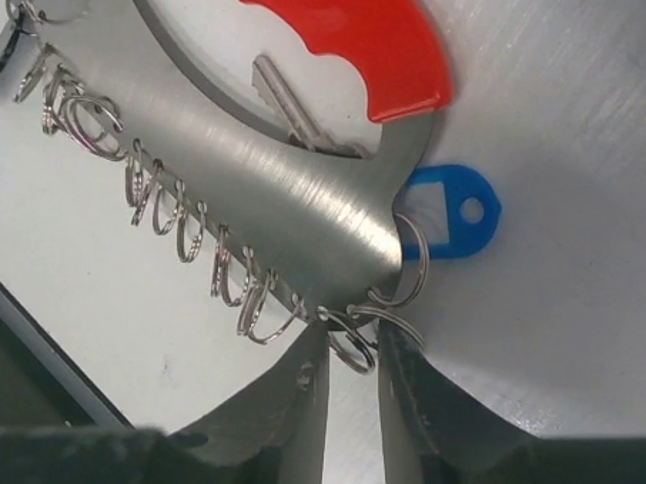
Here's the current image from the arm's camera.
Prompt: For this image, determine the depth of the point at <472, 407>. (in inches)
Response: 3.4 inches

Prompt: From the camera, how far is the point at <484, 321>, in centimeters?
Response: 13.5 centimeters

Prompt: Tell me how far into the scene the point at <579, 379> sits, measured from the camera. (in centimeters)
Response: 12.5 centimeters

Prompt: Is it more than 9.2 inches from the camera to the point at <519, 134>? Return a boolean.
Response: False

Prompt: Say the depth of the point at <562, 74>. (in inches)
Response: 4.4 inches

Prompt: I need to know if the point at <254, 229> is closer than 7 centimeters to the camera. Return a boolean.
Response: False

